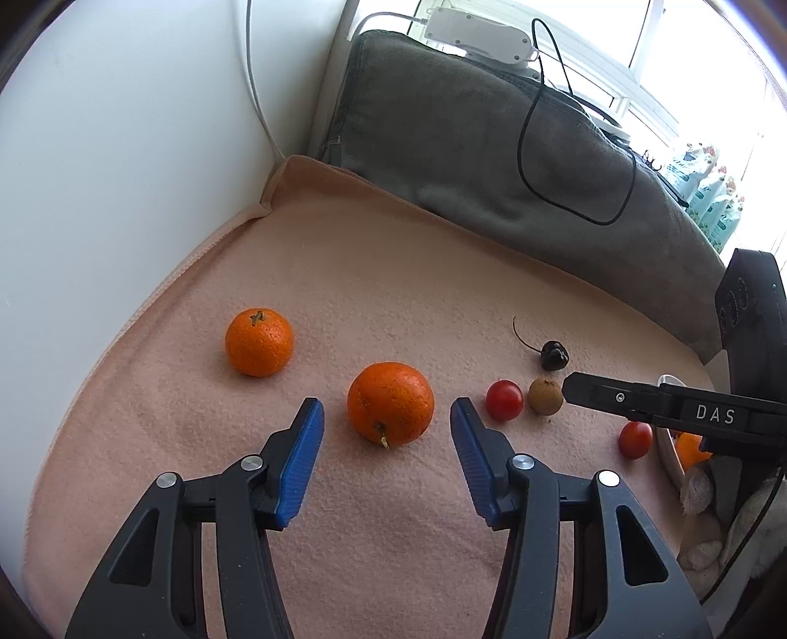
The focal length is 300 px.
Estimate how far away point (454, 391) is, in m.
0.181
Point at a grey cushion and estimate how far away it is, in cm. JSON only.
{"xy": [466, 147], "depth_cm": 26.7}
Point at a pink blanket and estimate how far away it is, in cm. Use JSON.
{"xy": [369, 275], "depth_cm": 23.2}
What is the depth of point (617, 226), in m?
0.265
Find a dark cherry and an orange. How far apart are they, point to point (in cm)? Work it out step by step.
Dark cherry: pixel (555, 356), depth ≈ 21.2 cm
Orange: pixel (391, 405), depth ≈ 13.0 cm
Difference in the image plane ≈ 13.0 cm
Depth difference = 21.2 - 13.0 = 8.2 cm
Total distance = √(difference in the image plane² + depth difference²) = √(13.0² + 8.2²) = 15.4 cm
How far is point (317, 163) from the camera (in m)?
0.256
